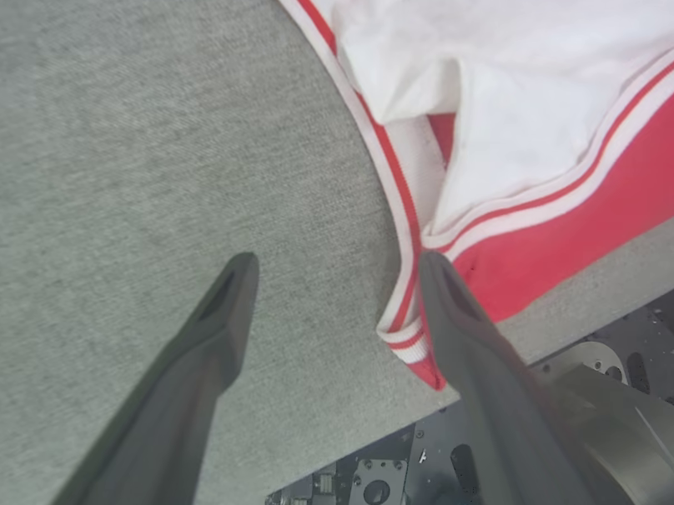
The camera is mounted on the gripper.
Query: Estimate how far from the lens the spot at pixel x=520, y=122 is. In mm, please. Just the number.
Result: 122
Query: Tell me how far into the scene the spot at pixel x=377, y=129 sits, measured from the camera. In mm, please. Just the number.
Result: 134
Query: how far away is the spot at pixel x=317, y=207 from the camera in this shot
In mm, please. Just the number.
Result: 141
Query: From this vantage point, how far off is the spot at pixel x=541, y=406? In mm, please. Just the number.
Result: 63
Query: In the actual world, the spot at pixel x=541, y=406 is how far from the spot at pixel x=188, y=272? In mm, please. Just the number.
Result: 111
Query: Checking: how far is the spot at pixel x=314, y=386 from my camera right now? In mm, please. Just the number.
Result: 154
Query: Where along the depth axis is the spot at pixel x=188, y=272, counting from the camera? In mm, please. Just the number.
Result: 136
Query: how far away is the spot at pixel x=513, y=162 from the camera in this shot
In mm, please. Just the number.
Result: 127
